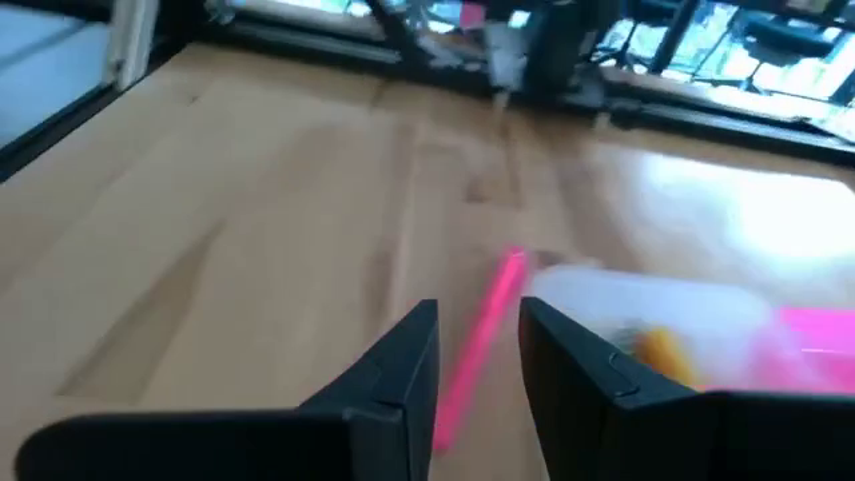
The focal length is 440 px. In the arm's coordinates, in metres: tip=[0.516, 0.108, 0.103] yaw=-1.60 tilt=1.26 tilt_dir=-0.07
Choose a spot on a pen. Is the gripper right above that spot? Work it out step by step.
Pen: pixel (477, 350)
Going straight down, the gripper lands: below the image
Error right in the image: about 0.024 m
Error up in the image: about 0.064 m
Image right, in the arm's axes = (cos(yaw), sin(yaw)) = (cos(-1.60), sin(-1.60)) = (-0.029, -1.000)
Image up, in the arm's axes = (-sin(yaw), cos(yaw)) = (1.000, -0.029)
Move = error right * image right + error up * image up = 0.024 * (-0.029, -1.000) + 0.064 * (1.000, -0.029) = (0.063, -0.026) m
Target = tip + move = (0.516, 0.108) + (0.063, -0.026) = (0.579, 0.082) m
Length of the move = sqrt(0.063^2 + (-0.026)^2) = 0.068 m
Lined up (within 0.02 m)? 0.068 >= 0.02, so no
